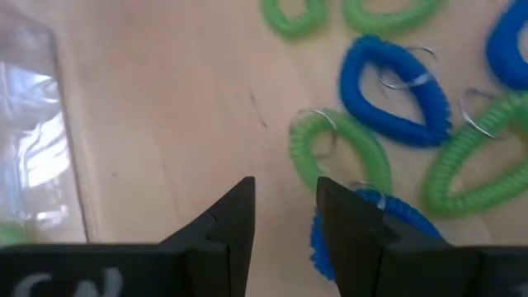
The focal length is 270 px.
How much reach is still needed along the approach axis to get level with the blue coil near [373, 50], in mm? 44 millimeters.
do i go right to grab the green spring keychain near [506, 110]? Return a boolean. True
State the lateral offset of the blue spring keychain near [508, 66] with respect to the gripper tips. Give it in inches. Right 3.8 inches.
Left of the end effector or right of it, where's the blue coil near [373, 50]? Right.
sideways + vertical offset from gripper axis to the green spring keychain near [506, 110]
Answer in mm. Right 96 millimeters, up 30 millimeters.
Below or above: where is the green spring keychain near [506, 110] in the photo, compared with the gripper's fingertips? Above.
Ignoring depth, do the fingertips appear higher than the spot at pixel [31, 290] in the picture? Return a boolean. True.
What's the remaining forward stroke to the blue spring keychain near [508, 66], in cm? 2.4 centimeters.
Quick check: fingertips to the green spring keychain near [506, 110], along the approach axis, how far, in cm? 1.8 centimeters.
